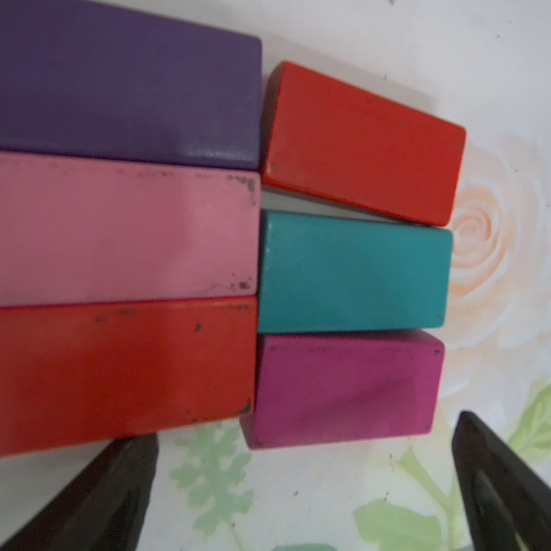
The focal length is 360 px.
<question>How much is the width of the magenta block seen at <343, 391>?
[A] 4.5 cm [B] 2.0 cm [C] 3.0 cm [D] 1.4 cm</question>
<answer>C</answer>
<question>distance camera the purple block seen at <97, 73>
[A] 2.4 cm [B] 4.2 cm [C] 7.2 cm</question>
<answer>C</answer>
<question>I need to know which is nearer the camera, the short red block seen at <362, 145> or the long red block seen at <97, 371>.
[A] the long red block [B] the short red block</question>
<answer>A</answer>
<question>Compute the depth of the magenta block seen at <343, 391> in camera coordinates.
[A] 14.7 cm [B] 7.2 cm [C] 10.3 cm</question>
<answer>C</answer>
